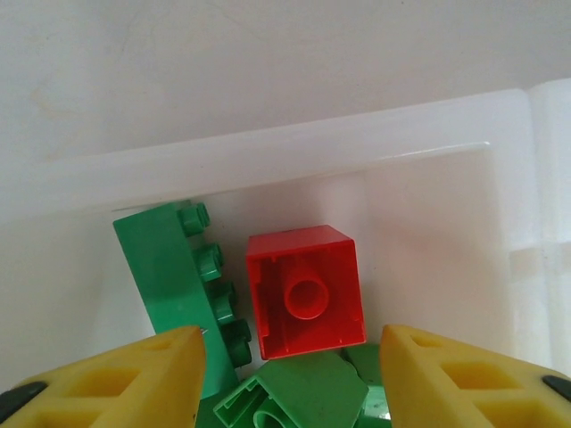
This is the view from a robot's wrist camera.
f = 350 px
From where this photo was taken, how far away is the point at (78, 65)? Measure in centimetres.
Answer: From where the picture was taken, the point at (78, 65) is about 12.9 centimeters away.
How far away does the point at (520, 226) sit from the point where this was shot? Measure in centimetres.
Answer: The point at (520, 226) appears at a camera distance of 15.0 centimeters.
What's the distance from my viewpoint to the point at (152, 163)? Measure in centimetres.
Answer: The distance from the camera to the point at (152, 163) is 13.5 centimeters.
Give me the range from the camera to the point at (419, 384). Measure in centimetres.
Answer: The camera depth at the point at (419, 384) is 6.8 centimeters.
